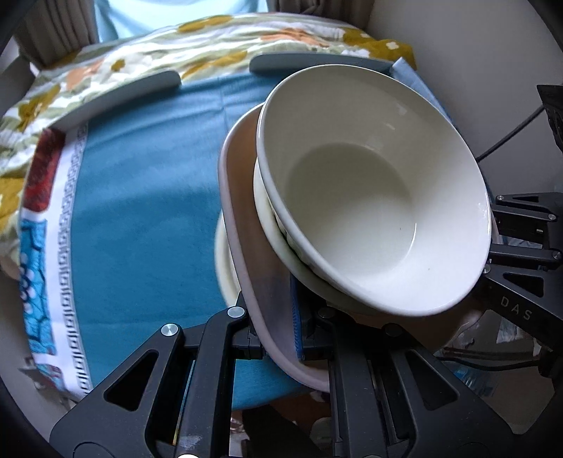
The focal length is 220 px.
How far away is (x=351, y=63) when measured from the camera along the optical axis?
0.31m

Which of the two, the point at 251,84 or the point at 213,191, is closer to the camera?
the point at 213,191

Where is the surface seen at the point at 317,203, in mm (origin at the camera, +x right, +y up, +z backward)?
(19, 7, -112)

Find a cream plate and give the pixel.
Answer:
(225, 267)

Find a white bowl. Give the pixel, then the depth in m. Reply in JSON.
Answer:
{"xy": [372, 197], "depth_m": 0.119}

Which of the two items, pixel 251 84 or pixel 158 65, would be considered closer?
pixel 251 84

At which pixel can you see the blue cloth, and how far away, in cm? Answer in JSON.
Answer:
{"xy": [147, 197], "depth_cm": 20.7}

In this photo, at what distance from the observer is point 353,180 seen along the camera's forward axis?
12.0 centimetres

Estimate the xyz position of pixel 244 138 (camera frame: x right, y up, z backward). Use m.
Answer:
(-0.018, 0.039, -0.102)

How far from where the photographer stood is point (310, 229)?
0.351ft

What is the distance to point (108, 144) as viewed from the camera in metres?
0.22

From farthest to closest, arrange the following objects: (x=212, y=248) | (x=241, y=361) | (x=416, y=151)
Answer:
(x=212, y=248) > (x=241, y=361) > (x=416, y=151)

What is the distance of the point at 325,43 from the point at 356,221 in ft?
3.22

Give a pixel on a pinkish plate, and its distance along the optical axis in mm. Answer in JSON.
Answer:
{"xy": [246, 246], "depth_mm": 88}

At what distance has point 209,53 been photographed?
1.983ft

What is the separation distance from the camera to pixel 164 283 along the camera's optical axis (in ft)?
0.58

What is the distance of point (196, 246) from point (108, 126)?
0.25m

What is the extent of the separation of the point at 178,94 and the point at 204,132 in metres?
0.10

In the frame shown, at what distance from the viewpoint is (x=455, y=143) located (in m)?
0.09

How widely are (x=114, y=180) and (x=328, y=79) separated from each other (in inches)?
10.29

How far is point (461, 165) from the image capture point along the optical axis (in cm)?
9.0
